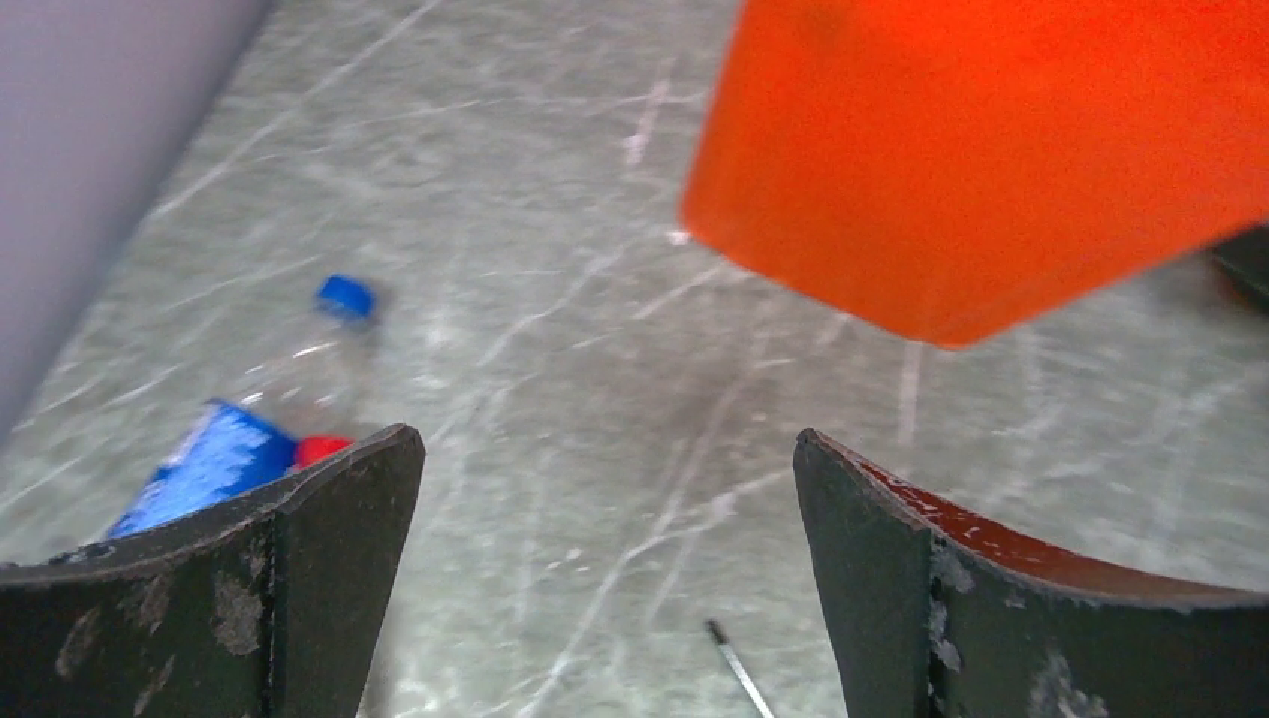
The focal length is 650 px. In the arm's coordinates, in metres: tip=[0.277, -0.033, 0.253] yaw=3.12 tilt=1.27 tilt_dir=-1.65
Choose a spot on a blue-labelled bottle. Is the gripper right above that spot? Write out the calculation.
Blue-labelled bottle: pixel (226, 450)
Where the gripper would land: (541, 543)
Gap right in the image ≈ -0.157 m
Gap up in the image ≈ 0.033 m
Image right, in the arm's axes = (cos(yaw), sin(yaw)) = (cos(3.12), sin(3.12)) = (-1.000, 0.022)
Image up, in the arm's axes = (-sin(yaw), cos(yaw)) = (-0.022, -1.000)
Move = gap right * image right + gap up * image up = -0.157 * (-1.000, 0.022) + 0.033 * (-0.022, -1.000) = (0.156, -0.036) m
Target = tip + move = (0.277, -0.033) + (0.156, -0.036) = (0.433, -0.069) m
Distance to move = sqrt(0.156^2 + (-0.036)^2) = 0.160 m
Lined up (within 0.02 m)? 0.160 >= 0.02, so no
